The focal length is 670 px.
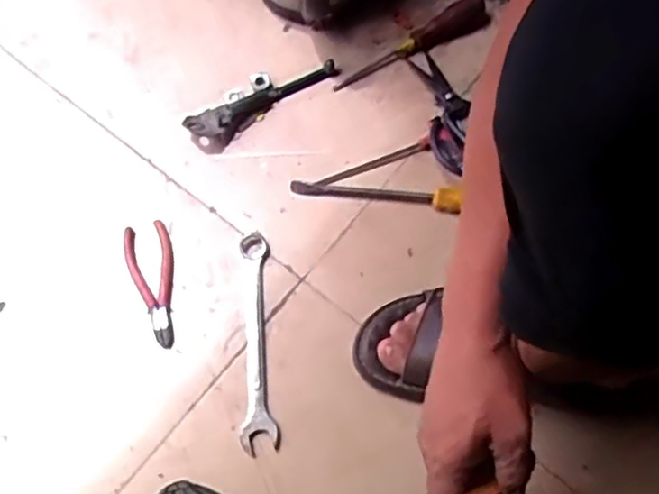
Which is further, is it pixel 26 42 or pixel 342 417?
pixel 26 42

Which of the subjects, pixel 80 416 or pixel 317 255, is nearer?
pixel 80 416

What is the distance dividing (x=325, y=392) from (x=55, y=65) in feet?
1.797

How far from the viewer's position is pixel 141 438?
0.694 meters

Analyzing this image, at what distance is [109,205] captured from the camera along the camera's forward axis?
30.78 inches

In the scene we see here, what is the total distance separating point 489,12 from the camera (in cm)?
90.6

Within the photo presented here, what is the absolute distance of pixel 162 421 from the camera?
702 millimetres

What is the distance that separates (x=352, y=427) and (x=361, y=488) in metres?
0.061

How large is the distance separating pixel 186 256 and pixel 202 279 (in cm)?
3.4

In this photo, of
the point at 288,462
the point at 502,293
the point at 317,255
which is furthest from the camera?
the point at 317,255

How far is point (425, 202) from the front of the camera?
79.6 centimetres

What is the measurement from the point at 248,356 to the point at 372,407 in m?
0.146

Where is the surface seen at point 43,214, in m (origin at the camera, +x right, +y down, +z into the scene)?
(-0.335, -0.038, 0.777)

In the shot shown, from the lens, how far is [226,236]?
2.542 ft

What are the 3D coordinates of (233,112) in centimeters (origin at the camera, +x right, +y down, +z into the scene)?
(-11.9, -16.5, 82.0)

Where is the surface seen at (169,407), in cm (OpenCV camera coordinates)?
(-17.0, 17.1, 70.6)

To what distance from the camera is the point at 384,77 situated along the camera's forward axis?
2.864 feet

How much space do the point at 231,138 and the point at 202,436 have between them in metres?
0.358

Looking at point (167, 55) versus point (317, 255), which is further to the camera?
point (167, 55)

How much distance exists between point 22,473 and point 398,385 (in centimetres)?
40.0

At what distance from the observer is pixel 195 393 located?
713 millimetres

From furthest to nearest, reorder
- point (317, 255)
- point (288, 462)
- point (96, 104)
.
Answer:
point (96, 104) > point (317, 255) > point (288, 462)

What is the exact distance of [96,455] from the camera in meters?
0.688
